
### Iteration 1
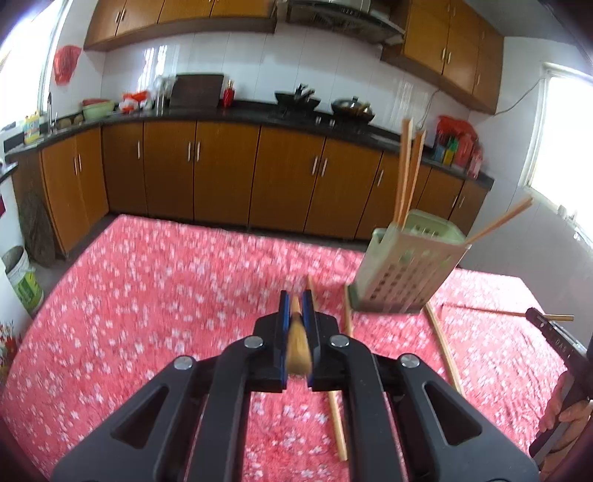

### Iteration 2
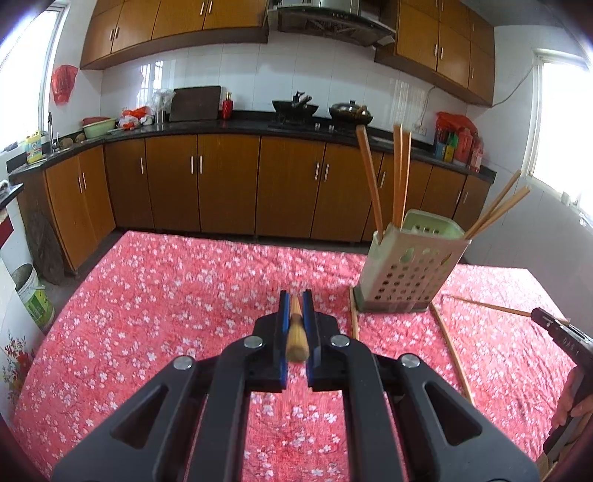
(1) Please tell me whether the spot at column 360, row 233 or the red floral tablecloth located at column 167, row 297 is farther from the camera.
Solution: the spot at column 360, row 233
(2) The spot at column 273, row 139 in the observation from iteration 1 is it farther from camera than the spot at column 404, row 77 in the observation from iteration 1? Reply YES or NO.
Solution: NO

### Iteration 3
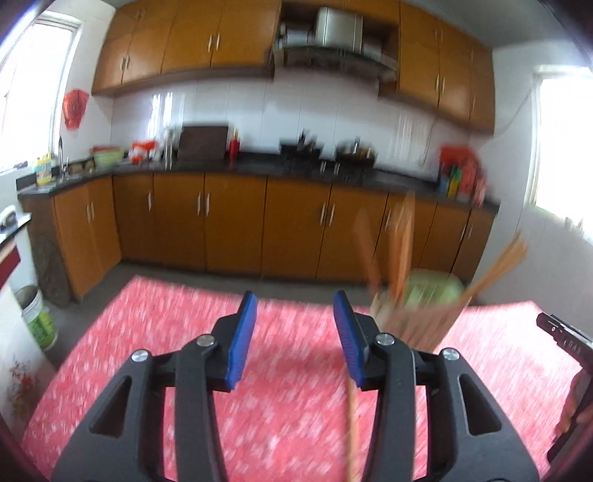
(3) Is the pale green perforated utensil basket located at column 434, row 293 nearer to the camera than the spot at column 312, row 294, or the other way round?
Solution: the pale green perforated utensil basket located at column 434, row 293
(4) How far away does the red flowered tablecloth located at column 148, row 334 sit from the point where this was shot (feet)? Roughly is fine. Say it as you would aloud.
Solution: one foot
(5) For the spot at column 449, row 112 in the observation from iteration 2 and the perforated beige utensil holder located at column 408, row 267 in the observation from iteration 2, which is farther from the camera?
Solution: the spot at column 449, row 112 in the observation from iteration 2
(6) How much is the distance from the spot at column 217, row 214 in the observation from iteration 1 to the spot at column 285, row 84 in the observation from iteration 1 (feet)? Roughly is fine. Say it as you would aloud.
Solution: four feet
